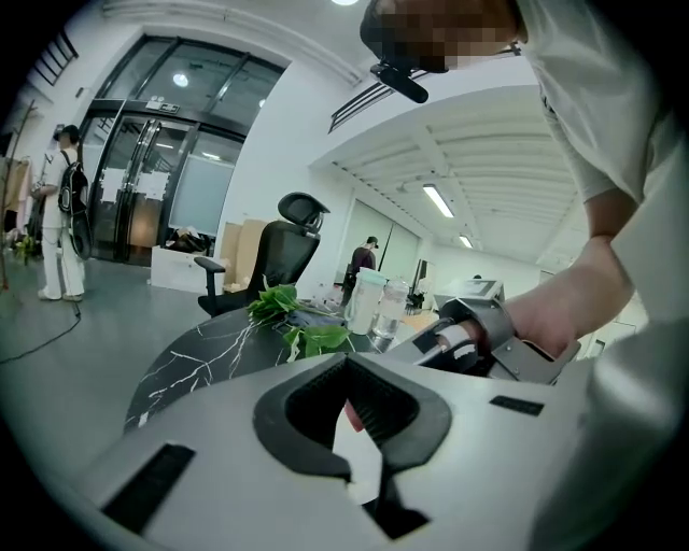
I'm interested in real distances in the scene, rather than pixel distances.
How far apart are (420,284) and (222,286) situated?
565.8 centimetres

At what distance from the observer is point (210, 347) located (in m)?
0.244

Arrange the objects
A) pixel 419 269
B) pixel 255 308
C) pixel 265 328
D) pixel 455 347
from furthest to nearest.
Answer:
pixel 419 269 → pixel 255 308 → pixel 265 328 → pixel 455 347

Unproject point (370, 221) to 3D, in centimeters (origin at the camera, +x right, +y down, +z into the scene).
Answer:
(66.6, -139.2, 406.7)

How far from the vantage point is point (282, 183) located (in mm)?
2514

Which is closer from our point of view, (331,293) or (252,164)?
(252,164)

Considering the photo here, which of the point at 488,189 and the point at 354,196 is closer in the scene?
the point at 488,189

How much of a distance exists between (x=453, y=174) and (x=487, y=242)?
3.581 meters

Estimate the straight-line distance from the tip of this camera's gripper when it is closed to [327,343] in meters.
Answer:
0.262

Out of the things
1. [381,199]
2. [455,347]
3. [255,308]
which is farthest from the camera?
[381,199]

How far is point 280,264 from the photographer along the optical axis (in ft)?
2.751

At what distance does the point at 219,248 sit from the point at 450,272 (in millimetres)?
6791

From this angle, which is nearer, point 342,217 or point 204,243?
point 204,243

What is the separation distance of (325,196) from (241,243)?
5.937 ft

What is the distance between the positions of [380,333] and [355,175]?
140.43 inches

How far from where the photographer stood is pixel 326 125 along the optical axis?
2578 mm

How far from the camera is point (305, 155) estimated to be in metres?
2.569

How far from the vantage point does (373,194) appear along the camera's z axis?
3.627 meters

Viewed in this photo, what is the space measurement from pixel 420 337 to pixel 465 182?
3.142 m

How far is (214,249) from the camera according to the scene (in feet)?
7.082

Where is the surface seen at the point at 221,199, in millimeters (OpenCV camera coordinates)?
(-2106, -1279, 2226)

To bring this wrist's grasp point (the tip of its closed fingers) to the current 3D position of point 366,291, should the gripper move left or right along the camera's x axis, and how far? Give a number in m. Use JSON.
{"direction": "right", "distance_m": 0.052}

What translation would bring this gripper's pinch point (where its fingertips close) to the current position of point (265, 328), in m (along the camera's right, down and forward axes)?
(-0.209, 0.083, 0.264)

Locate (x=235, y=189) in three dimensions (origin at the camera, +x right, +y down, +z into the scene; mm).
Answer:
(-1737, -1343, 2112)

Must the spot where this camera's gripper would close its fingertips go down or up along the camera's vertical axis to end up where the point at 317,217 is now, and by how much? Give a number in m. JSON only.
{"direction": "up", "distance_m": 0.361}

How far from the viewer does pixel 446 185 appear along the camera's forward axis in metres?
2.294

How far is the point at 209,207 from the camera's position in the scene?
214.6cm
